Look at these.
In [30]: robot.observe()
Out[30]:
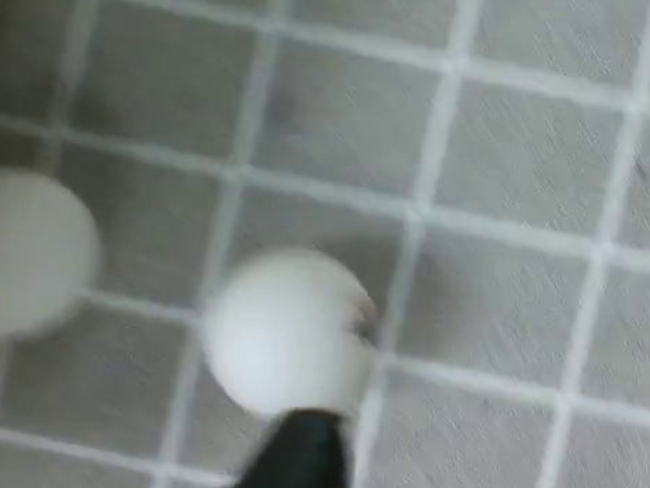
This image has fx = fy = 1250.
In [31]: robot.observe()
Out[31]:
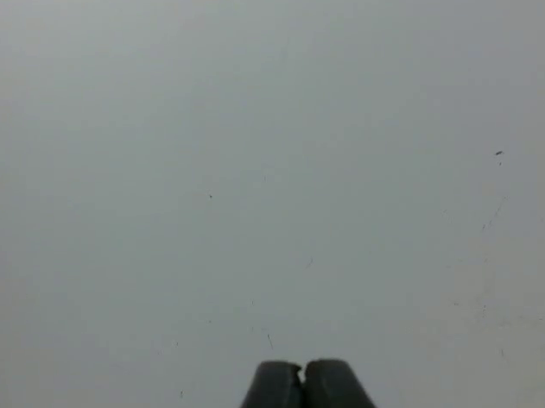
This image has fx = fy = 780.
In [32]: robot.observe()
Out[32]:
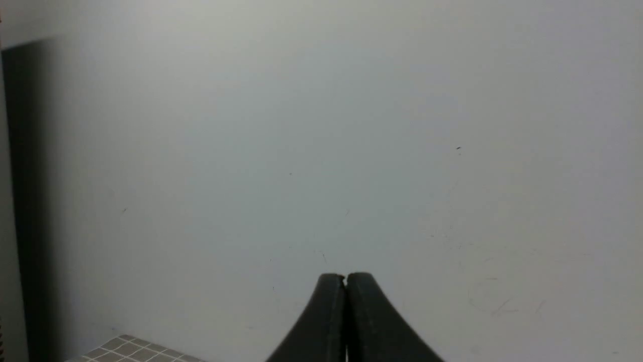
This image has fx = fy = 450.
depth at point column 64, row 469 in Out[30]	32.8cm.
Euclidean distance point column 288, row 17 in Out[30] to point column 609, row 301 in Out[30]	10.8cm.
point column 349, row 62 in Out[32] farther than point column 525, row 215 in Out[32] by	7.9cm.
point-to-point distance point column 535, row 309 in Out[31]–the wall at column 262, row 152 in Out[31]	24.6cm.
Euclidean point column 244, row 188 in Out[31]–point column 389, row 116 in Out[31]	14.3cm.
